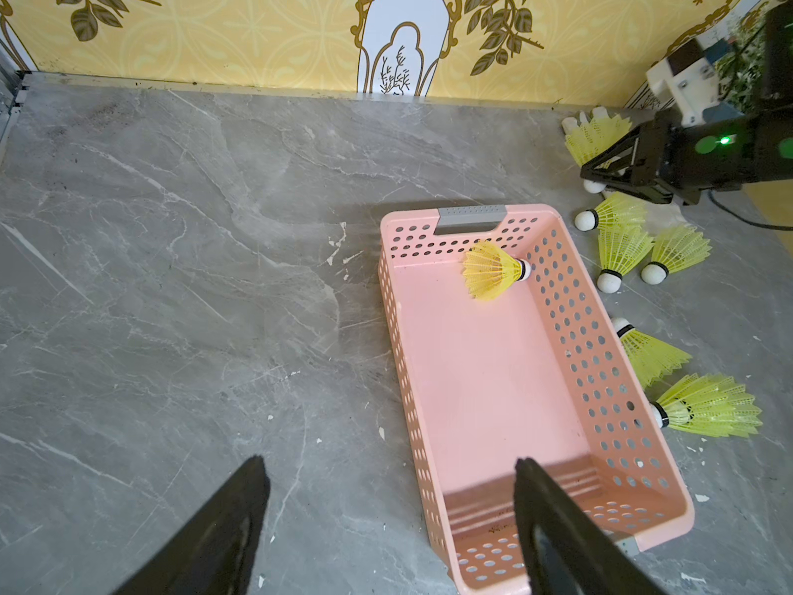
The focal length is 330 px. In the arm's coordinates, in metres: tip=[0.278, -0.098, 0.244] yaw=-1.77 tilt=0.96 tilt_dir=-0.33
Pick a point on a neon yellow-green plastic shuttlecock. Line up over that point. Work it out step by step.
Neon yellow-green plastic shuttlecock: pixel (492, 269)
Going straight down, the gripper lands at: (335, 474)
Gap right in the image ≈ 0.165 m
Gap up in the image ≈ 0.195 m
Image right, in the arm's axes = (cos(yaw), sin(yaw)) = (cos(-1.77), sin(-1.77)) = (-0.198, -0.980)
Image up, in the arm's axes = (-sin(yaw), cos(yaw)) = (0.980, -0.198)
Move = gap right × image right + gap up × image up = 0.165 × (-0.198, -0.980) + 0.195 × (0.980, -0.198) = (0.158, -0.200) m
Goal = tip + move = (0.278, -0.098) + (0.158, -0.200) = (0.436, -0.298) m
Distance to move = √(0.158² + (-0.200)²) = 0.255 m
Lined up before the move (within 0.02 m)? 0.255 ≥ 0.02, so no
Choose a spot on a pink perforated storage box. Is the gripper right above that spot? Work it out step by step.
Pink perforated storage box: pixel (519, 381)
Going straight down, the gripper lands at: (335, 474)
Gap right in the image ≈ 0.198 m
Gap up in the image ≈ 0.086 m
Image right, in the arm's axes = (cos(yaw), sin(yaw)) = (cos(-1.77), sin(-1.77)) = (-0.198, -0.980)
Image up, in the arm's axes = (-sin(yaw), cos(yaw)) = (0.980, -0.198)
Move = gap right × image right + gap up × image up = 0.198 × (-0.198, -0.980) + 0.086 × (0.980, -0.198) = (0.045, -0.211) m
Goal = tip + move = (0.278, -0.098) + (0.045, -0.211) = (0.323, -0.309) m
Distance to move = √(0.045² + (-0.211)²) = 0.216 m
Lined up (within 0.02 m)? 0.216 ≥ 0.02, so no
